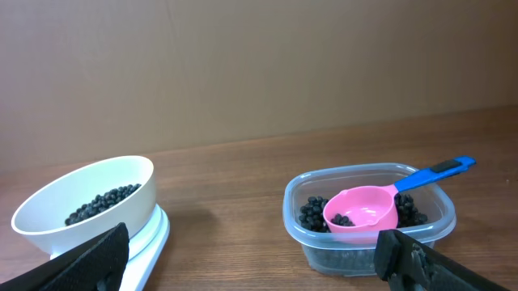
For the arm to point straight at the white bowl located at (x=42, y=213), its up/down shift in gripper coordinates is 15.5 centimeters down.
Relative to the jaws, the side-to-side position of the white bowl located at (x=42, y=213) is 28.5 centimeters left.
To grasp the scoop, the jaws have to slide right.
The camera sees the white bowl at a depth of 34.5 centimeters.
